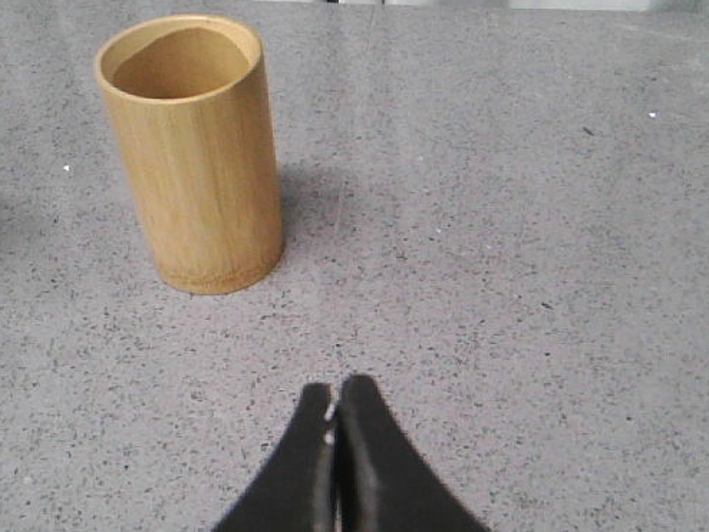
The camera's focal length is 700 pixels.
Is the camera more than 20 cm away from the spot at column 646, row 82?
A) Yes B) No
A

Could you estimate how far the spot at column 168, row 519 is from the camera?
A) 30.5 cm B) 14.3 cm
A

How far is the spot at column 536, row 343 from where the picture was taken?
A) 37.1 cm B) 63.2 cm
A

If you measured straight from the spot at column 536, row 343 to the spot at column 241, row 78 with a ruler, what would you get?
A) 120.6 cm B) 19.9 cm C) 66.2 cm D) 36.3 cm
B

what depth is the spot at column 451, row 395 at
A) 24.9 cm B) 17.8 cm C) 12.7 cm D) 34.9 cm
D

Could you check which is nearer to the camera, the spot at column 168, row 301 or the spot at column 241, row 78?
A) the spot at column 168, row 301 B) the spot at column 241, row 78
B

